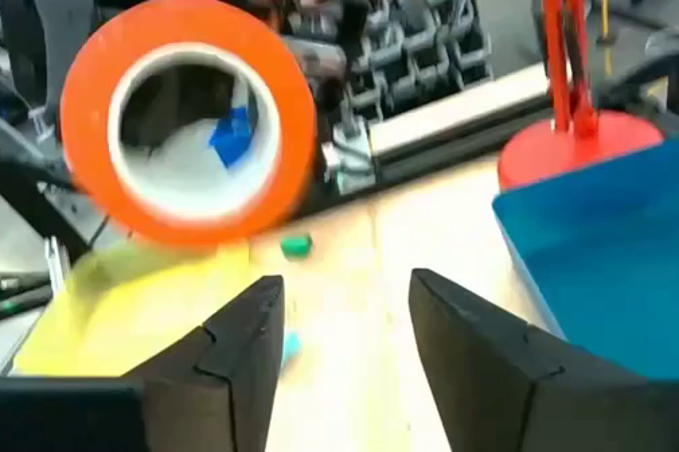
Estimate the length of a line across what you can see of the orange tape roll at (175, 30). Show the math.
True size ≈ 6.3 cm
Edges: (61, 121), (315, 121)
Apparent size = 315 − 61 = 254 px
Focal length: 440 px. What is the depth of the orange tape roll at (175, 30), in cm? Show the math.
Depth = focal length × true size / apparent size = 440 × 6.3 / 254 = 10.9 cm
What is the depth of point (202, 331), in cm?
7.2
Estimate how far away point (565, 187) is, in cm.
37.0
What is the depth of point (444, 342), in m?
0.085
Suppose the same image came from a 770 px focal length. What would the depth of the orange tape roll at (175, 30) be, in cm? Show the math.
Depth = focal length × true size / apparent size = 770 × 6.3 / 254 = 19.1 cm
